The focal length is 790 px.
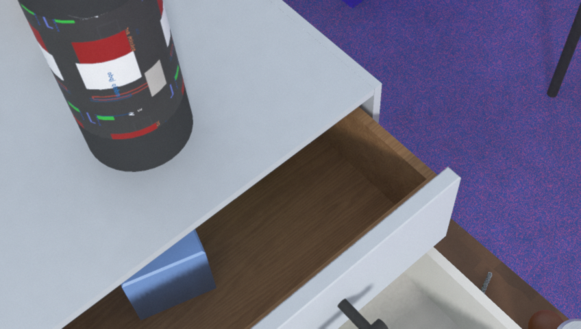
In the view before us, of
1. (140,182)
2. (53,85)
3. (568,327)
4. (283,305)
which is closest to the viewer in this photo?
(283,305)

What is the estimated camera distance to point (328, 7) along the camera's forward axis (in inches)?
92.38

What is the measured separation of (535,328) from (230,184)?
1.849 feet

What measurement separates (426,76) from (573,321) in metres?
1.42

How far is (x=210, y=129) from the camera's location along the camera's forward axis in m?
0.55

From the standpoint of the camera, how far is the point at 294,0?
236.9cm

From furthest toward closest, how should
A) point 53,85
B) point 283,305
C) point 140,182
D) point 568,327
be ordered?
point 568,327, point 53,85, point 140,182, point 283,305

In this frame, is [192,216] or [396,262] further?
[396,262]

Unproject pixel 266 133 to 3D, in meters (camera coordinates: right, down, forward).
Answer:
(-0.016, -0.022, 0.546)

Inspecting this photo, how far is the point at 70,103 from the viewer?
0.49 m

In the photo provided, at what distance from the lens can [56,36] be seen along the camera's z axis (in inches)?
16.55

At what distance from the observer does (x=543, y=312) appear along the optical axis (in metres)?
0.95

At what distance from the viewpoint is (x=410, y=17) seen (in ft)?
7.58

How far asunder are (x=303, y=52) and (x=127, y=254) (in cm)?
19.8

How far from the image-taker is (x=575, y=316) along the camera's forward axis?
71.07 inches

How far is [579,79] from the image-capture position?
2.16 meters

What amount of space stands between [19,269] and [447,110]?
1.75 meters

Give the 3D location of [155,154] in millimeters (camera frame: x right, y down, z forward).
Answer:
(-90, -7, 523)

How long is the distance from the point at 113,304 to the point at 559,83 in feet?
5.74

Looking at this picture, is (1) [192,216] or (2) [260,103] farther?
(2) [260,103]

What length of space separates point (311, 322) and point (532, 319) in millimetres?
522

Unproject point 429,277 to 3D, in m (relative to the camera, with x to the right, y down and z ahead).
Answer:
(0.115, 0.094, 0.653)
